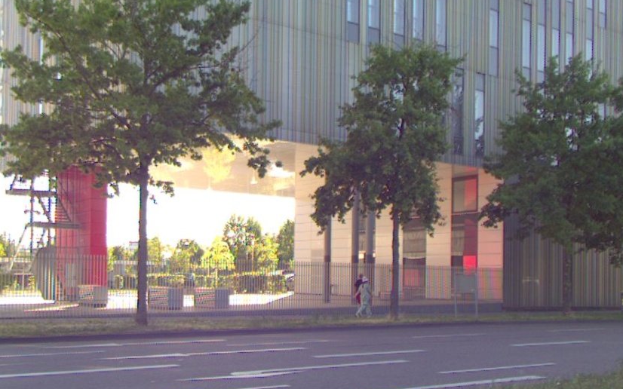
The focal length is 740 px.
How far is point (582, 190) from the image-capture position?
104ft

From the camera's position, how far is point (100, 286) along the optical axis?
3184cm

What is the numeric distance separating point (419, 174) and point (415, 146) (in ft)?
2.93

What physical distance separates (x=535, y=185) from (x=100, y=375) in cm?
2441

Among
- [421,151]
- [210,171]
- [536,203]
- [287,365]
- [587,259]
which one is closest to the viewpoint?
[287,365]

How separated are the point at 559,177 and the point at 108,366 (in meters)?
24.2

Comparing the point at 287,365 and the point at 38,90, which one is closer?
the point at 287,365

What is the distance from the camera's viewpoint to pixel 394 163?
25.8 m

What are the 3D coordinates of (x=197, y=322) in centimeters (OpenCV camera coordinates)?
(-324, 347, 2056)

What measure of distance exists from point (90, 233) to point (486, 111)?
21811mm

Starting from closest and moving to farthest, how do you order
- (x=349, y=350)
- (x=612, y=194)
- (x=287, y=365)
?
(x=287, y=365) → (x=349, y=350) → (x=612, y=194)

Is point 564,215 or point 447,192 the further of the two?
point 447,192

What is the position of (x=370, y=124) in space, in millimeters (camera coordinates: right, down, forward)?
(1801, -2103, 24382)

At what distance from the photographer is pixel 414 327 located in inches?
867

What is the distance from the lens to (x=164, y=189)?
71.7ft

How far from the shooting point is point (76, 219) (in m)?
38.8

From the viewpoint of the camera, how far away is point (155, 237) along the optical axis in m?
70.3

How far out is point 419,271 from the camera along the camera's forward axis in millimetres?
37161

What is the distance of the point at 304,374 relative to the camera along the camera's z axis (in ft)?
34.8

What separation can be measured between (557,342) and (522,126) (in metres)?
17.4

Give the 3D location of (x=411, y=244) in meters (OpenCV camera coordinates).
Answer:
(5.84, 2.94, 45.55)

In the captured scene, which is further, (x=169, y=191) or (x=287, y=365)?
(x=169, y=191)

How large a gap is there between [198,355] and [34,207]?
103 feet
